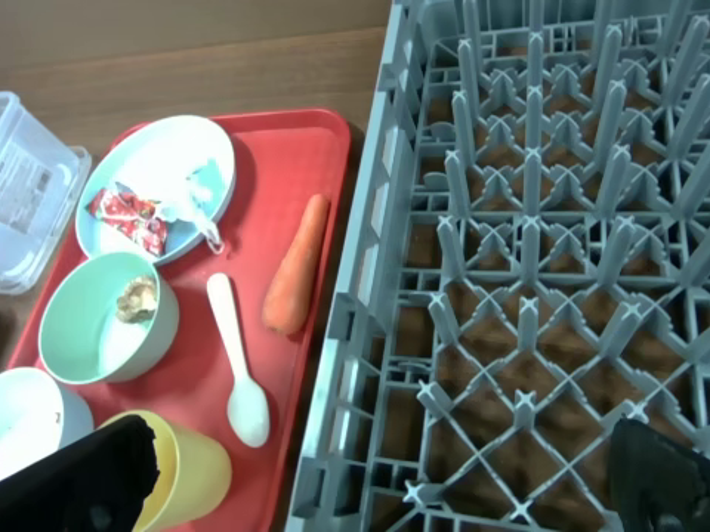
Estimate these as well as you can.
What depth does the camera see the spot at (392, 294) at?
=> about 36.3 cm
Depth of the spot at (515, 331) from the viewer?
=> about 33.3 cm
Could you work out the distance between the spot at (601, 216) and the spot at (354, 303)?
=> about 19.6 cm
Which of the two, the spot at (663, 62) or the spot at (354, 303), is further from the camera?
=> the spot at (663, 62)
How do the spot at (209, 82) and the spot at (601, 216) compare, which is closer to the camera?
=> the spot at (601, 216)
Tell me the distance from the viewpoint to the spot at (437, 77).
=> about 45.8 cm
